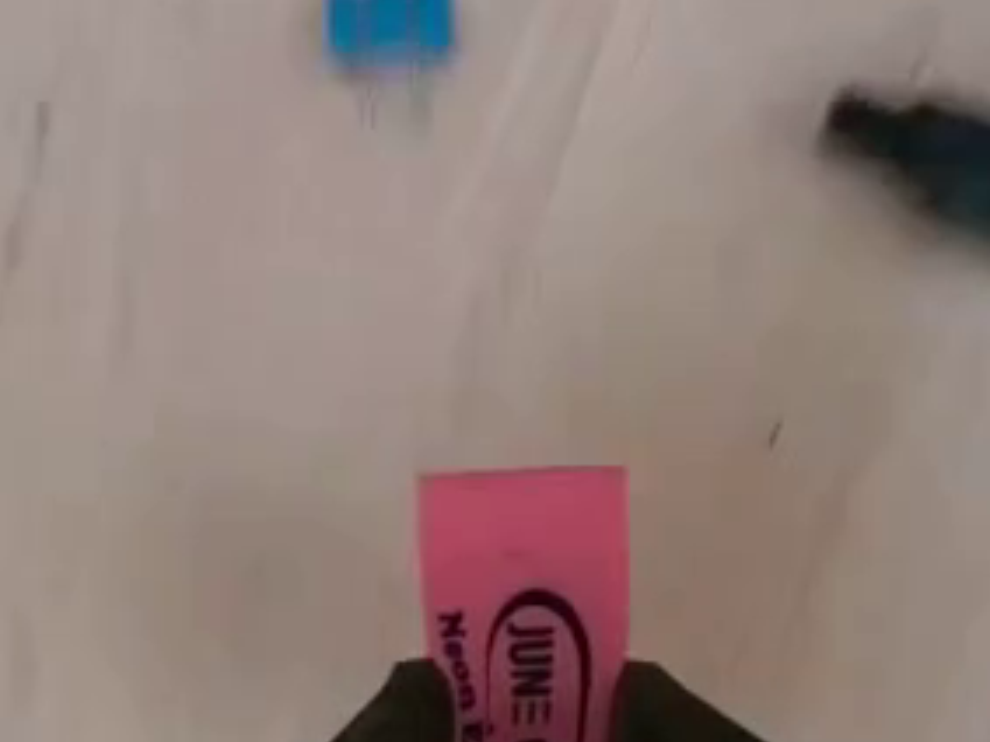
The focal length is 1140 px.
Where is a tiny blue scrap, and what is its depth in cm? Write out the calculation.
Pixel: (390, 5)
Endpoints: (325, 23), (451, 14)
Span in pixels = sqrt((451 - 325)^2 + (23 - 14)^2) = 126 px
Physical span: about 1.6 cm
Depth = focal length * physical span / span in pixels = 1140 * 1.6 / 126 = 14.5 cm
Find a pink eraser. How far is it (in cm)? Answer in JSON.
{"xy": [522, 530], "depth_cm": 9.4}
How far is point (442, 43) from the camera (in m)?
0.141
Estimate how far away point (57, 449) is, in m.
0.150
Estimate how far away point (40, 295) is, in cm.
14.9
